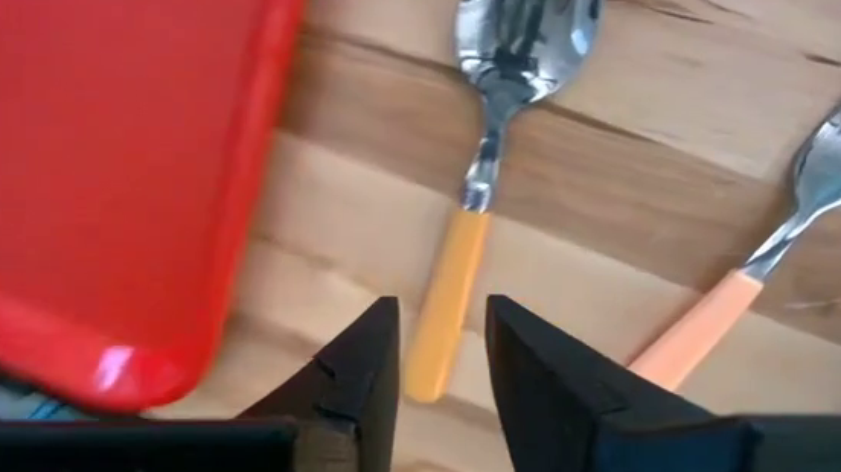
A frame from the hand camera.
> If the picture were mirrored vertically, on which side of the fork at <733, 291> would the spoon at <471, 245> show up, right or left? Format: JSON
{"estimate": "left"}
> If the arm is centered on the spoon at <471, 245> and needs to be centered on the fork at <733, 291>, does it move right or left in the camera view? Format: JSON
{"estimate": "right"}
